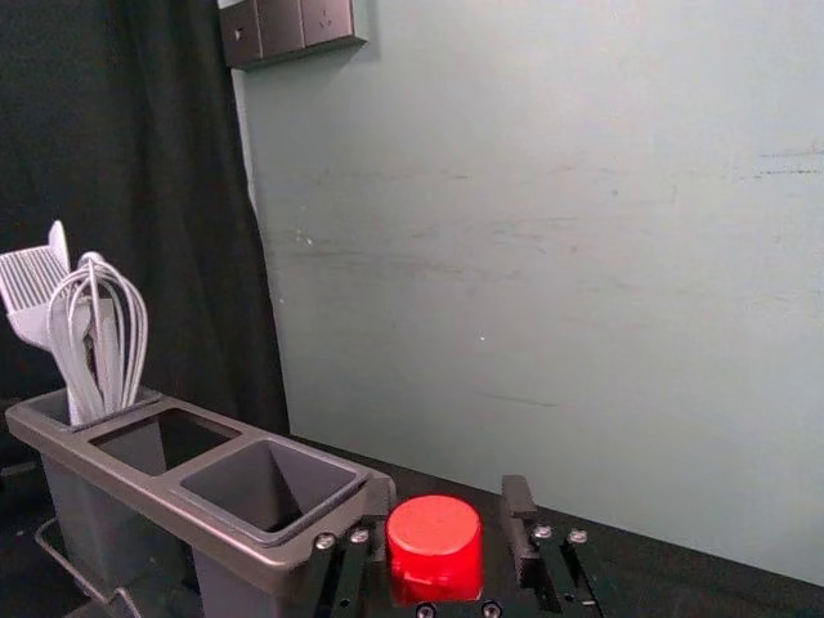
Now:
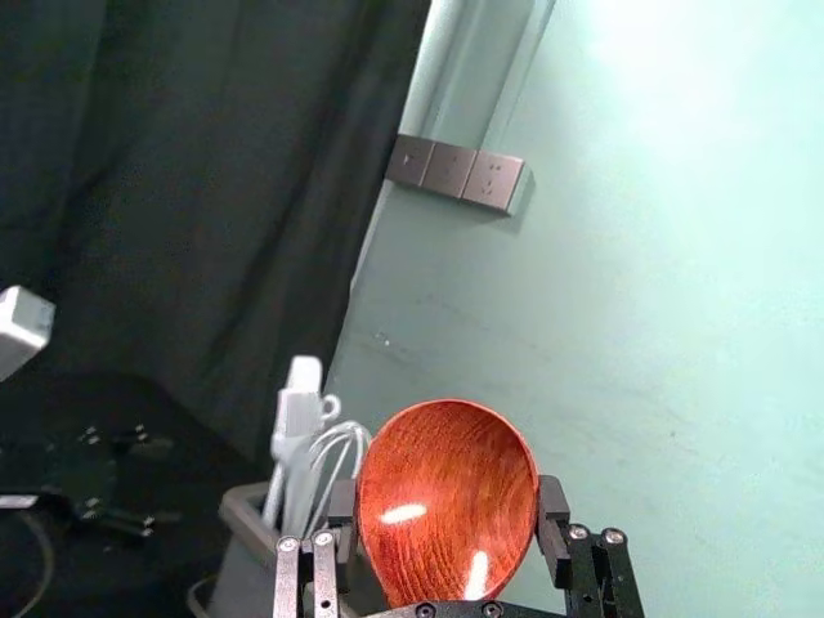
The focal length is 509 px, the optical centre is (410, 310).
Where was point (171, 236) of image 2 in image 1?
[18, 217]
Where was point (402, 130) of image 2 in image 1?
[222, 4]
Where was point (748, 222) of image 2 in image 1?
out of view
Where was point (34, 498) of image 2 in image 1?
out of view
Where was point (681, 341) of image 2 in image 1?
[587, 87]
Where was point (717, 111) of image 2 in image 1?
out of view
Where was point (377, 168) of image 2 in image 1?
[214, 58]
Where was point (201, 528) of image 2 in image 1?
hidden
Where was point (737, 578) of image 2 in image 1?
[731, 313]
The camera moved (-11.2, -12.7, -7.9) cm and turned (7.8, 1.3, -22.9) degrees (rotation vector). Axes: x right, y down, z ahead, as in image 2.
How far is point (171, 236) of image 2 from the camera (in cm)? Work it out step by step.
Match in image 1: (18, 217)
Lens distortion: small
With the camera's turn undone = (18, 217) rotated by (-7.8, -1.3, 22.9) degrees = (67, 141)
Parallax in x = 67 - 171 = -104 px
Pixels from centre = 67 - 410 = -343 px
Depth = (focal length × move right - pixels from centre × move ahead) / parallax = (509 × (-11.2) - (-343) × (-7.9)) / (-104) = (-5700.8 - 2709.7) / (-104) = -8410.5 / (-104) = 80.9 cm
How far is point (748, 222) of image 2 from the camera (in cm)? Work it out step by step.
Match in image 1: out of view, so can't triangulate
Depth by eye ≈ 67.1 cm
